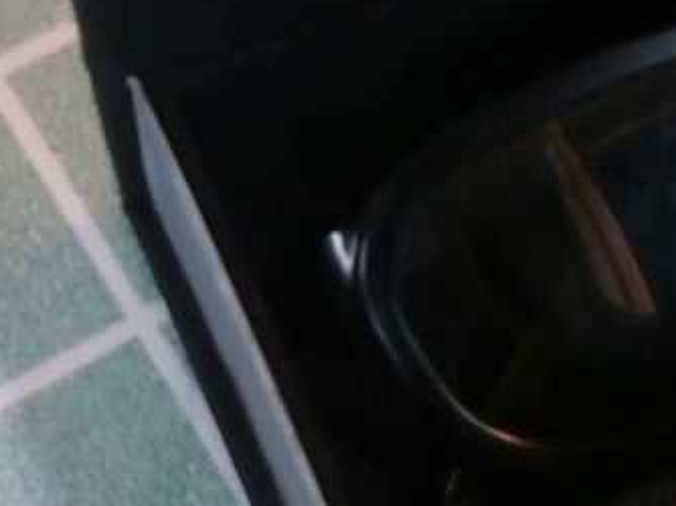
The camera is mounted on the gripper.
| measured depth of pixel (23, 347) (meters) | 0.15 |
| pixel (19, 150) distance from viewpoint (meters) | 0.16 |
| distance from camera to pixel (205, 486) (meters) | 0.15 |
| pixel (63, 440) z-depth (meters) | 0.15 |
